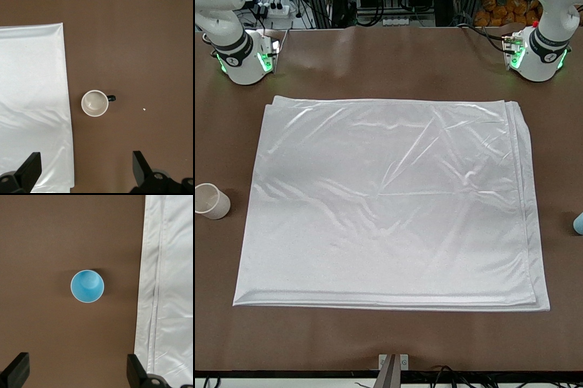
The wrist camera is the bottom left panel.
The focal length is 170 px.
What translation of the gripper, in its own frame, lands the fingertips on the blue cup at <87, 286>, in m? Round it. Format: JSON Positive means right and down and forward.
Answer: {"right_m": 0.00, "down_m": -0.07, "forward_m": 0.31}
